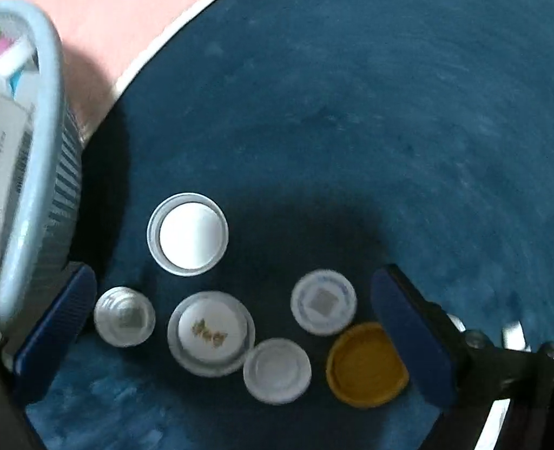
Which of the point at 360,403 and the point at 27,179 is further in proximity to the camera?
the point at 360,403

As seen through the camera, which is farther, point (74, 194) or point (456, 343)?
point (74, 194)

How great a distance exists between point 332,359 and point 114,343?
103mm

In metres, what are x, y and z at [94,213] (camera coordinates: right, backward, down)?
(-0.103, -0.169, -0.004)

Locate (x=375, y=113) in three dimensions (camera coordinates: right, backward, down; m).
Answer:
(0.057, -0.173, -0.060)

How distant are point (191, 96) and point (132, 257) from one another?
99 millimetres

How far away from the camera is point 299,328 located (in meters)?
0.153

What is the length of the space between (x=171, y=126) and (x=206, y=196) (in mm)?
48

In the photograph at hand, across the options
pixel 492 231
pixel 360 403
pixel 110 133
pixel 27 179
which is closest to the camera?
pixel 27 179

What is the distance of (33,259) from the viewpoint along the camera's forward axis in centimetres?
9.6

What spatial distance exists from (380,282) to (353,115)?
0.334 ft

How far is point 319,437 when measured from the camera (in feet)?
0.459

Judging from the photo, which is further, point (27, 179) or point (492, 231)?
point (492, 231)

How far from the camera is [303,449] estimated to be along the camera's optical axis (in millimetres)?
139

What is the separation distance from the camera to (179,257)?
0.161 metres

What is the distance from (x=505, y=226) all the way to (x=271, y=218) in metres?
0.132

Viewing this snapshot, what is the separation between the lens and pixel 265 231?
0.164m

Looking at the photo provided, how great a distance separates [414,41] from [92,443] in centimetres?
31.8

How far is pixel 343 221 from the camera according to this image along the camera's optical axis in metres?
0.163

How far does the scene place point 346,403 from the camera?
0.469ft

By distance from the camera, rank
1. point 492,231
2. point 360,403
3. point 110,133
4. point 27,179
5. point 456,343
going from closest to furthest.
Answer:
1. point 456,343
2. point 27,179
3. point 360,403
4. point 492,231
5. point 110,133

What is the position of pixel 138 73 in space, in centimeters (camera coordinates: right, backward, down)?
(-8.9, -18.6, -9.8)

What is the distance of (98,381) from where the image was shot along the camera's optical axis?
0.149 m
